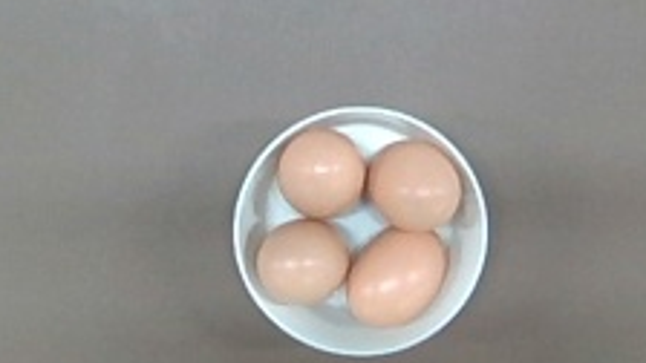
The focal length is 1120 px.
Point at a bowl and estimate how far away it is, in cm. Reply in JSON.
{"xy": [321, 326], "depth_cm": 54.1}
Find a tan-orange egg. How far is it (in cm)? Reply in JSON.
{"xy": [301, 260], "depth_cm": 52.3}
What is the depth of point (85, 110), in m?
0.566
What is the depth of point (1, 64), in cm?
56.3
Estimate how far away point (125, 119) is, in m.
0.567
